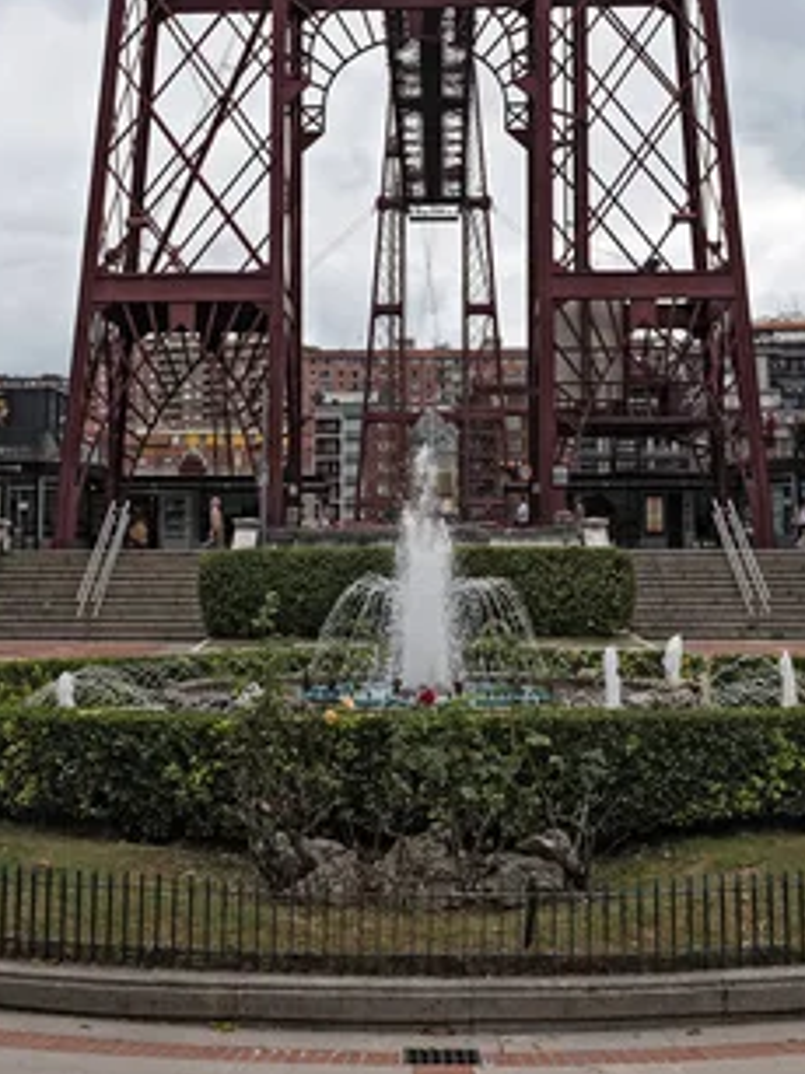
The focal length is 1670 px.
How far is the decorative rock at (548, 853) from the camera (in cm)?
942.2
